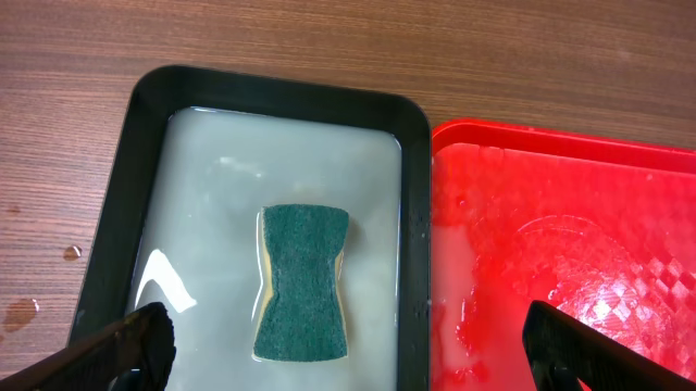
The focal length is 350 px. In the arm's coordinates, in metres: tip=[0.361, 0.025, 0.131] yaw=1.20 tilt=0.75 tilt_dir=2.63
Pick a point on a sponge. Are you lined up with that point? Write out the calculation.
Sponge: pixel (300, 331)
Where the gripper would land if lowered straight down: (321, 309)
Error right in the image ≈ -0.011 m
Error up in the image ≈ -0.012 m
Image right, in the arm's axes = (cos(yaw), sin(yaw)) = (cos(1.20), sin(1.20)) = (0.362, 0.932)
Image up, in the arm's axes = (-sin(yaw), cos(yaw)) = (-0.932, 0.362)
Move = error right × image right + error up × image up = -0.011 × (0.362, 0.932) + (-0.012) × (-0.932, 0.362) = (0.007, -0.015) m
Target = tip + move = (0.361, 0.025) + (0.007, -0.015) = (0.368, 0.010) m
Length of the move = √(0.007² + (-0.015)²) = 0.017 m
Lined up (within 0.02 m)? 0.017 < 0.02, so yes
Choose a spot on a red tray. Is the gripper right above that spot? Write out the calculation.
Red tray: pixel (563, 207)
Where the gripper would land if lowered straight down: (321, 309)
Error right in the image ≈ 0.189 m
Error up in the image ≈ 0.077 m
Image right, in the arm's axes = (cos(yaw), sin(yaw)) = (cos(1.20), sin(1.20)) = (0.362, 0.932)
Image up, in the arm's axes = (-sin(yaw), cos(yaw)) = (-0.932, 0.362)
Move = error right × image right + error up × image up = 0.189 × (0.362, 0.932) + 0.077 × (-0.932, 0.362) = (-0.003, 0.204) m
Target = tip + move = (0.361, 0.025) + (-0.003, 0.204) = (0.358, 0.229) m
Length of the move = √((-0.003)² + 0.204²) = 0.204 m
Lined up (within 0.02 m)? 0.204 ≥ 0.02, so no
